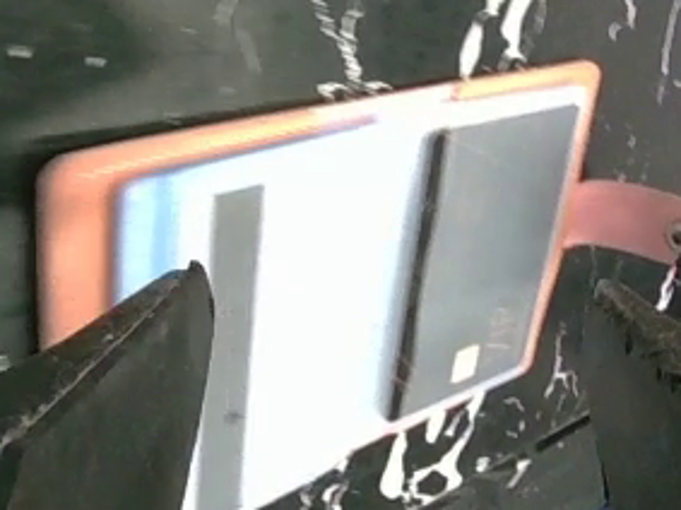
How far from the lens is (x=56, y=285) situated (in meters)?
0.171

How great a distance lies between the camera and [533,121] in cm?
23.9

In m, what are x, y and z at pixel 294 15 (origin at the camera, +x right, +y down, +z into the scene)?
(-0.009, -0.047, 0.183)

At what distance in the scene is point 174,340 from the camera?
0.130 m

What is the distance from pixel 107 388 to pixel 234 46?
0.092 meters

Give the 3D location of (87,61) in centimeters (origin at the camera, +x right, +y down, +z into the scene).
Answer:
(-4.3, -3.3, 16.0)

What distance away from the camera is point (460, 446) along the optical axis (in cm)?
30.8

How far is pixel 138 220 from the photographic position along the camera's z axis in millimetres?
174

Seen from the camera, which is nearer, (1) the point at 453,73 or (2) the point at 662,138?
(1) the point at 453,73

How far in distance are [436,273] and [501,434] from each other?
0.346 feet

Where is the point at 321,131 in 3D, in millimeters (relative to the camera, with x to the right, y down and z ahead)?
(-4, -26, 193)

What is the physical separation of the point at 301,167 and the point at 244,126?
1.6 cm

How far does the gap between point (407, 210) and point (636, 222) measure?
0.091 m

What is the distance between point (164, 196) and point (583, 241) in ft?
0.502

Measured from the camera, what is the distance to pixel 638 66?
0.274m

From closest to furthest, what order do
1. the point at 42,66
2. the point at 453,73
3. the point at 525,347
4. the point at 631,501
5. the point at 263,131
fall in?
the point at 631,501
the point at 42,66
the point at 263,131
the point at 453,73
the point at 525,347

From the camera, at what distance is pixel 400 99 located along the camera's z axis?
205mm

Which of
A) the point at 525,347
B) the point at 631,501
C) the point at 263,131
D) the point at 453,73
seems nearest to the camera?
the point at 631,501

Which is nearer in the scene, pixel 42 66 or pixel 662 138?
pixel 42 66

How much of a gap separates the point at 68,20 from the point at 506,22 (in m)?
0.113

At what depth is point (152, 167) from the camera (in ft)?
0.565

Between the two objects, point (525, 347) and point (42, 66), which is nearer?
point (42, 66)

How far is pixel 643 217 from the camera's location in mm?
275
